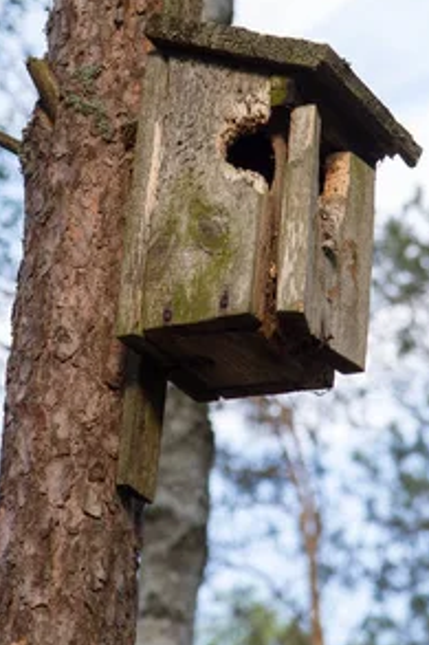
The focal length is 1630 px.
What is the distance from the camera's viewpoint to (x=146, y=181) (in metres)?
2.86

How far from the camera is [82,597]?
2521mm

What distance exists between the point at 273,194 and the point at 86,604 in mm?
822

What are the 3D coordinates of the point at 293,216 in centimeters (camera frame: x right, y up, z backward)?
(14, 19, -286)

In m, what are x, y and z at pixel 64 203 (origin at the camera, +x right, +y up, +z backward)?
(-0.26, 0.21, -2.82)

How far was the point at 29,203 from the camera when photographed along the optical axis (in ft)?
9.40

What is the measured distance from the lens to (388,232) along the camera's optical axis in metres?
12.9

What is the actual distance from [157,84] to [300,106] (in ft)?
0.87

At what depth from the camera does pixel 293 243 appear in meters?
2.83

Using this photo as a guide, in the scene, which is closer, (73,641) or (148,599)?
(73,641)

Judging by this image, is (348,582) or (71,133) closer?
(71,133)

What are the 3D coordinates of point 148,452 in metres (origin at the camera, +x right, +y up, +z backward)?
(-0.11, -0.21, -2.70)

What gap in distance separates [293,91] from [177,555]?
293 cm

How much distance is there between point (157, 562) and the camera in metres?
5.63

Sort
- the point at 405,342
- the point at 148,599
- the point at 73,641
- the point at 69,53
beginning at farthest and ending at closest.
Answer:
the point at 405,342
the point at 148,599
the point at 69,53
the point at 73,641

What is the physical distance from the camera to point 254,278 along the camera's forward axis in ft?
9.16

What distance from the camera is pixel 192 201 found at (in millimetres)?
2868

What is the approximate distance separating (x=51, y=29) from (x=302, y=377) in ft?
2.61

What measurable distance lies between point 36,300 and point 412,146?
963mm

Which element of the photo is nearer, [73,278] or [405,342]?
[73,278]

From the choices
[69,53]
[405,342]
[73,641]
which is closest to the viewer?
[73,641]

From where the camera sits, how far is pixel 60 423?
2.64m

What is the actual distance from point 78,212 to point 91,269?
0.35ft
